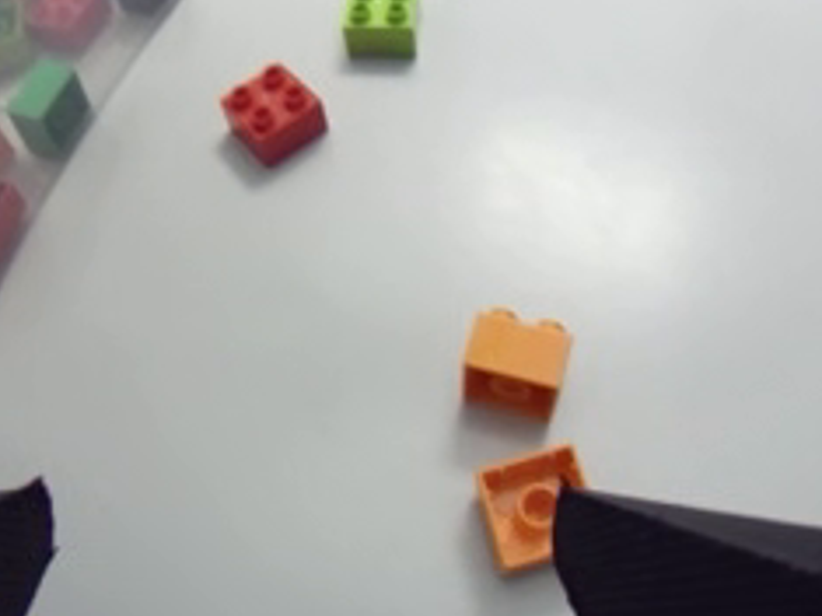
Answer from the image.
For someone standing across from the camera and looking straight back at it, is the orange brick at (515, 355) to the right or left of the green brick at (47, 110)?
left
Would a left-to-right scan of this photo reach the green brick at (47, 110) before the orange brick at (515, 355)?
yes
